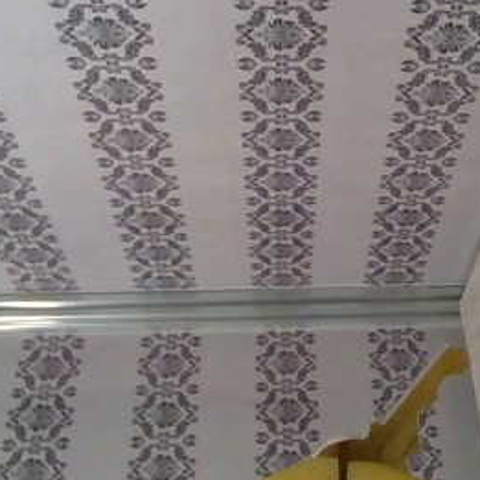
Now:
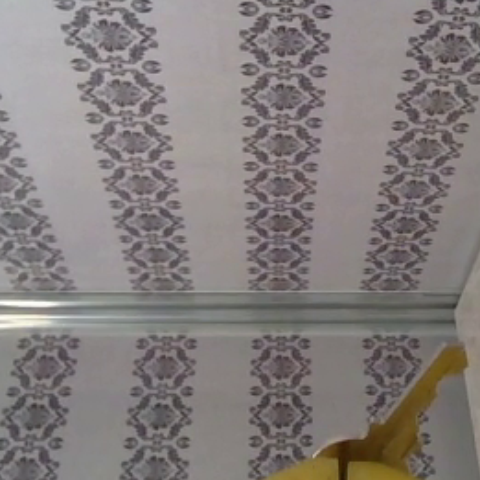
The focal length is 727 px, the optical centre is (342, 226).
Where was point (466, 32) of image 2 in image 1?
[464, 20]
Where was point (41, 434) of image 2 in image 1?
[47, 435]
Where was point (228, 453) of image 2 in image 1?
[235, 450]
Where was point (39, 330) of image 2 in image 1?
[43, 330]
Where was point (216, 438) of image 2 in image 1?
[222, 435]
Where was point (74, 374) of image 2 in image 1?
[79, 374]
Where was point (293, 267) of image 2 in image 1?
[296, 262]
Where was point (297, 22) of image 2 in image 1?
[293, 15]
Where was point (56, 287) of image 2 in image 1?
[58, 287]
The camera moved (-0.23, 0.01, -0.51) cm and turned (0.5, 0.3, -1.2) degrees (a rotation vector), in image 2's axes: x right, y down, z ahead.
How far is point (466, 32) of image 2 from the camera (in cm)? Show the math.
In image 1: (464, 20)
Lens distortion: small
Corrected for the turn = (464, 20) rotated by (-0.5, -0.3, 1.2) degrees = (464, 30)
Disparity in x = 464 - 466 = -2 px, too small to triangulate
Estimated depth ≈ 56.9 cm
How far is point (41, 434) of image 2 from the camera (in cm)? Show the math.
In image 1: (47, 435)
Lens distortion: small
Corrected for the turn = (47, 435) rotated by (-0.5, -0.3, 1.2) degrees = (37, 436)
Disparity in x = 37 - 41 = -4 px, too small to triangulate
Estimated depth ≈ 77.6 cm
